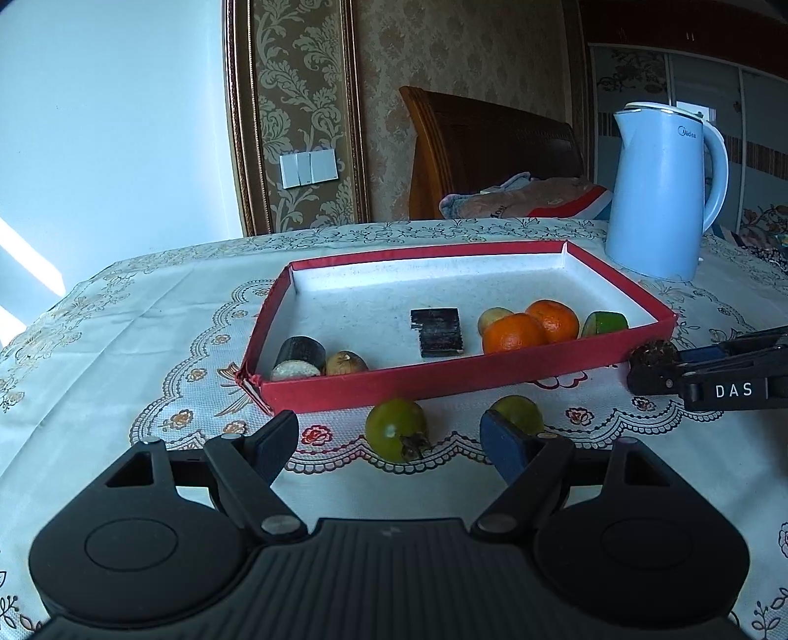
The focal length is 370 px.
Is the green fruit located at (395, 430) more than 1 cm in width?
Yep
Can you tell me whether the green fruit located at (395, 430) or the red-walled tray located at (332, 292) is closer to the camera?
The green fruit
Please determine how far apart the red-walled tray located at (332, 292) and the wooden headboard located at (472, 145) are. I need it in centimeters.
118.1 cm
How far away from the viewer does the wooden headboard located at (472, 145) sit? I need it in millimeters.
1268 mm
